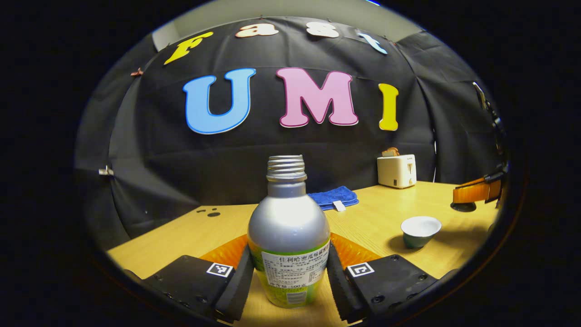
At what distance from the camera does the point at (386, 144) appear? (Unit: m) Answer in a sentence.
Relative to the camera, the point at (386, 144) sits at a depth of 0.66 m.

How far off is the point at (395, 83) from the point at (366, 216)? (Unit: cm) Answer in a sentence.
The Euclidean distance from the point at (366, 216) to the point at (395, 83) measures 89 cm.

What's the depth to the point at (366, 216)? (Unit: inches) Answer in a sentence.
From where the picture was taken, the point at (366, 216) is about 14 in away.

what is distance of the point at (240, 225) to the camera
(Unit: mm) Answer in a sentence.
The point at (240, 225) lies at roughly 385 mm from the camera.

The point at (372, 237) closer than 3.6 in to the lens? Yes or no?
No

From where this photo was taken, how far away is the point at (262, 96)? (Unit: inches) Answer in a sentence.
The camera sees the point at (262, 96) at a depth of 20 in.

